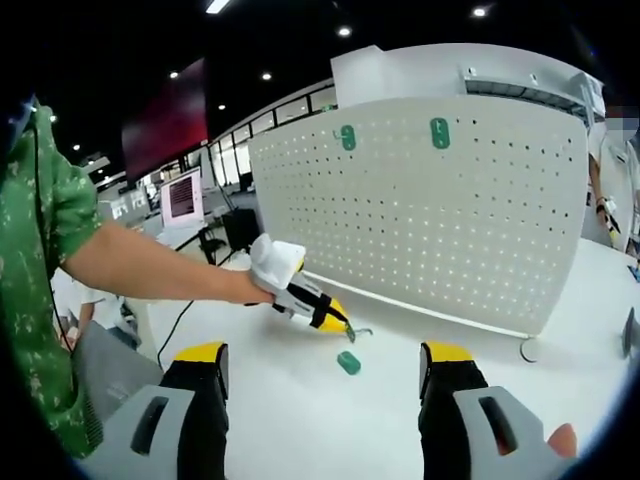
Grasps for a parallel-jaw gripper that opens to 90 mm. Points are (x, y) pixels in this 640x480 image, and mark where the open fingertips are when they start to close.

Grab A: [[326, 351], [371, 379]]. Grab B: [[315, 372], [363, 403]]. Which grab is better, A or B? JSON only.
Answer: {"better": "A", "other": "misses"}

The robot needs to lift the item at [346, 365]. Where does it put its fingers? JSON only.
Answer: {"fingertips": [[338, 349], [362, 377]]}

